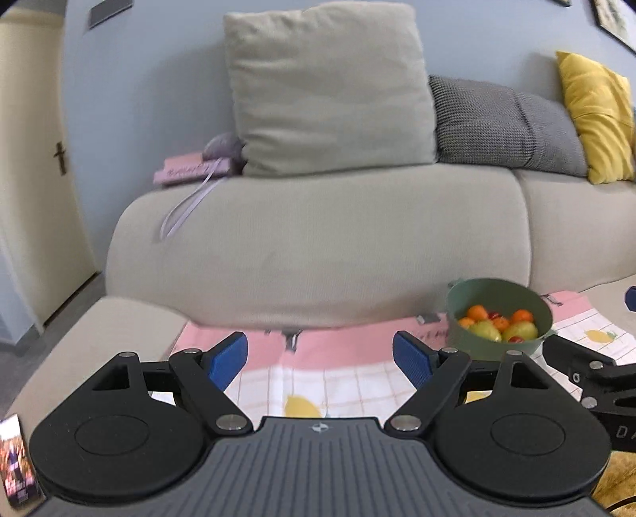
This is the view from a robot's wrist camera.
Distance of the beige sofa @ (318, 247) from camera < 0.3 m?
=> no
Can you tell how far the spot at pixel (268, 55) is from the camera? Answer in metres. Digits only.
=> 0.461
The pink checked cloth @ (341, 377) to the beige sofa @ (318, 247), how far? Answer in metres. Digits only.
=> 0.223
Distance from the spot at pixel (235, 165) to the spot at pixel (388, 191)? Answer in metres. Digits only.
=> 0.315
